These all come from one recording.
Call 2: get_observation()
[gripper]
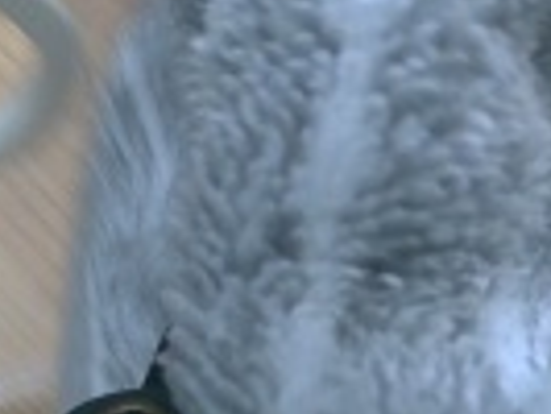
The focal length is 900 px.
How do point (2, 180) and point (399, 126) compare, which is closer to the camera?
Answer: I'd say point (399, 126).
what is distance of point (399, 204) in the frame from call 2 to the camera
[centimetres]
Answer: About 6.6 cm.
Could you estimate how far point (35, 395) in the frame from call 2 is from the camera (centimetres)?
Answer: Somewhere near 22.0 cm.
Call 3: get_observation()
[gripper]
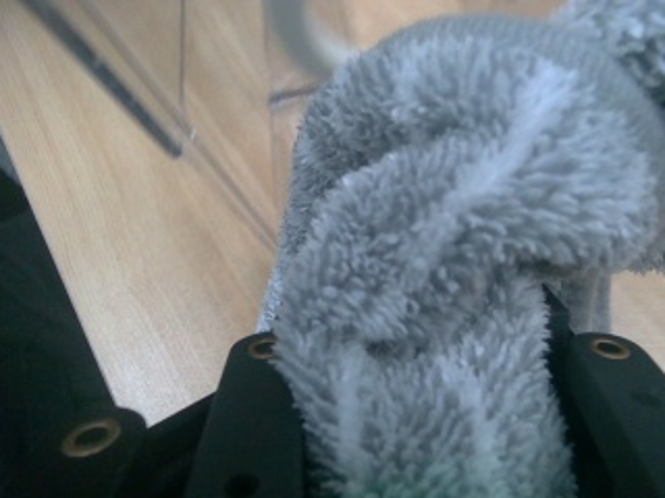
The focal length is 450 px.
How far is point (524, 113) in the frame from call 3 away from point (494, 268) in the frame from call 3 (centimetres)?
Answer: That's roughly 2.2 cm.
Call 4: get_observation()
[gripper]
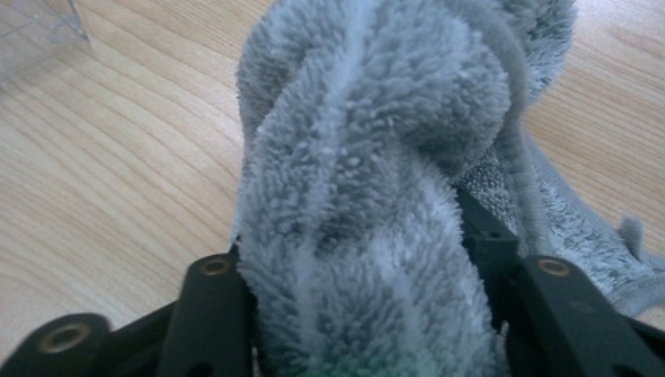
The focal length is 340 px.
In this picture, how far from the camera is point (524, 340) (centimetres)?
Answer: Its depth is about 6.8 cm.
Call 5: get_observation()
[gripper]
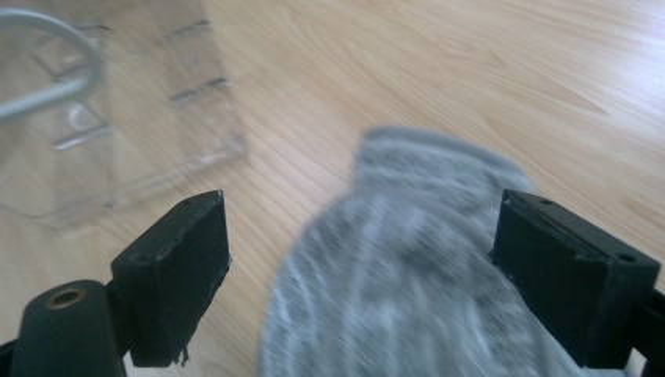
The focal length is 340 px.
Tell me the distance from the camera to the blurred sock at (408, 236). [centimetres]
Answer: It's roughly 19.2 cm from the lens.
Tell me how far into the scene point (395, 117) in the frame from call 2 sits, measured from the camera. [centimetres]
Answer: 6.6 cm.
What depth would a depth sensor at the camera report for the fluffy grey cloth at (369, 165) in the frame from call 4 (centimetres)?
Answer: Roughly 6.1 cm.
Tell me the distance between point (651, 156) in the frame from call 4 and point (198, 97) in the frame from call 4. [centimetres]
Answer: ~18.1 cm
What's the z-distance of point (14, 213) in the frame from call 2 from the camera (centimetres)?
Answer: The camera is 24.8 cm from point (14, 213) in the frame from call 2.
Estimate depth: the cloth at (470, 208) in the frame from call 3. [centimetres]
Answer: The camera is 6.0 cm from the cloth at (470, 208) in the frame from call 3.
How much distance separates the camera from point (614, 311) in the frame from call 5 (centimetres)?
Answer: About 6.3 cm.
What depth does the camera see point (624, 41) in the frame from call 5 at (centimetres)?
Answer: I'd estimate 24.8 cm.
